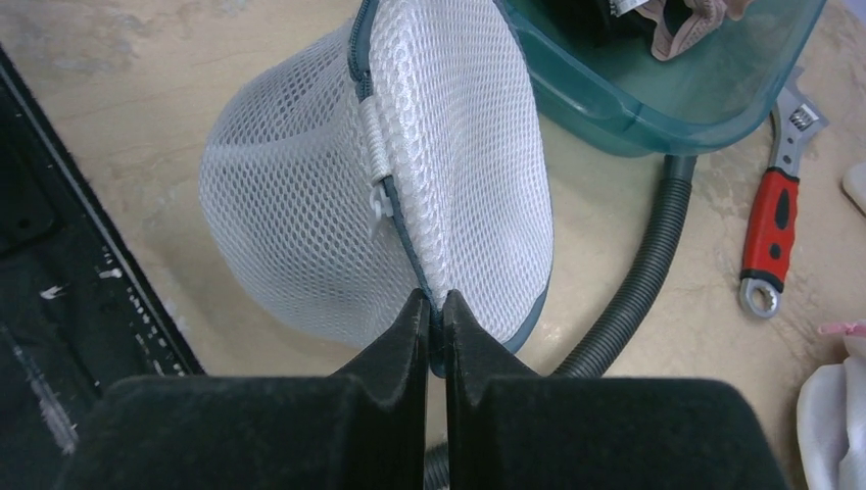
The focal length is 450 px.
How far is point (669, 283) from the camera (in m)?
0.342
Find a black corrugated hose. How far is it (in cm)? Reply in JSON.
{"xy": [599, 347], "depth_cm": 29.3}
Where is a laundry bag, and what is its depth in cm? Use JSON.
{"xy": [374, 191], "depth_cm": 13.7}
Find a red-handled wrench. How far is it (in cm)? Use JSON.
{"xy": [798, 119], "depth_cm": 39.6}
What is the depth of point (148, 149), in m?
0.291
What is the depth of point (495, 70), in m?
0.187
